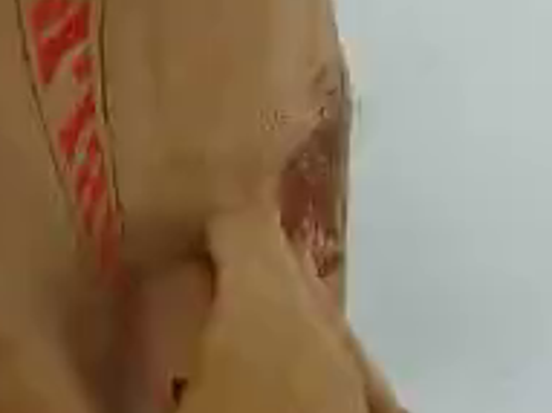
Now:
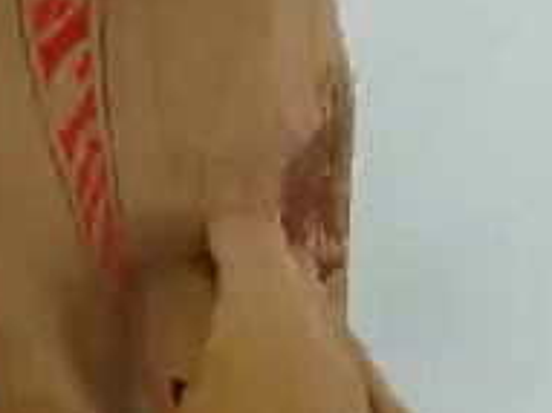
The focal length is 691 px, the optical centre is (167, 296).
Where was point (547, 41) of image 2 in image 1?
out of view
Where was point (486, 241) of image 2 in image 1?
[532, 250]
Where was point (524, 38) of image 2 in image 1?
out of view
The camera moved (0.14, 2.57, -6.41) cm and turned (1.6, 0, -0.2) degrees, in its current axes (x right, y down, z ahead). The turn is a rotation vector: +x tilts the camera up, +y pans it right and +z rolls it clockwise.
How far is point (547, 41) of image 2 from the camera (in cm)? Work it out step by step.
Match in image 1: out of view, so can't triangulate
Estimated depth ≈ 49.6 cm
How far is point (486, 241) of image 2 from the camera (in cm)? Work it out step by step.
Match in image 1: (532, 250)
Lens distortion: small
Without the rotation = (532, 250) rotated by (-1.6, 0, 0.2) degrees = (532, 271)
Disparity in x = 532 - 486 = 46 px
Pixels from centre = 532 - 167 = 365 px
Depth = (focal length × move right - pixels from centre × move ahead) / disparity = (691 × 0.14 - 365 × (-6.41)) / 46 = (96.74 - (-2339.65)) / 46 = 2436.39 / 46 = 53.0 cm
